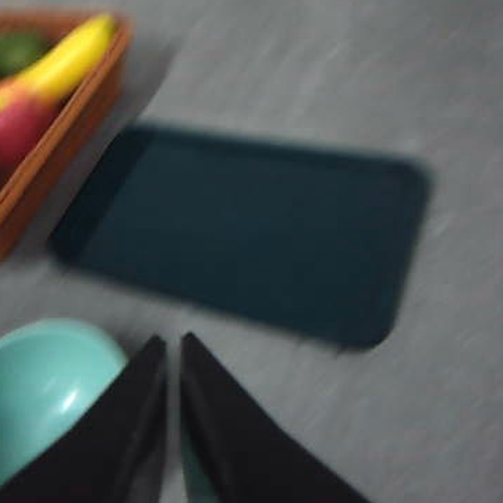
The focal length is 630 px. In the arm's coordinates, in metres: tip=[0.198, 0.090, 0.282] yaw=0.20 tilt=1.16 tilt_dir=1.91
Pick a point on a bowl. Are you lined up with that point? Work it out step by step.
Bowl: at (29, 386)
Spot straight below the gripper: below the picture
Error right in the picture ≈ -0.169 m
Error up in the picture ≈ 0.136 m
Picture right, in the arm's axes = (cos(yaw), sin(yaw)) = (cos(0.20), sin(0.20)) = (0.980, 0.199)
Picture up, in the arm's axes = (-sin(yaw), cos(yaw)) = (-0.199, 0.980)
Move = error right × picture right + error up × picture up = -0.169 × (0.980, 0.199) + 0.136 × (-0.199, 0.980) = (-0.193, 0.100) m
New position = tip + move = (0.198, 0.090) + (-0.193, 0.100) = (0.005, 0.190) m
Length of the move = √((-0.193)² + 0.100²) = 0.217 m
Lined up (within 0.02 m)? 0.217 ≥ 0.02, so no
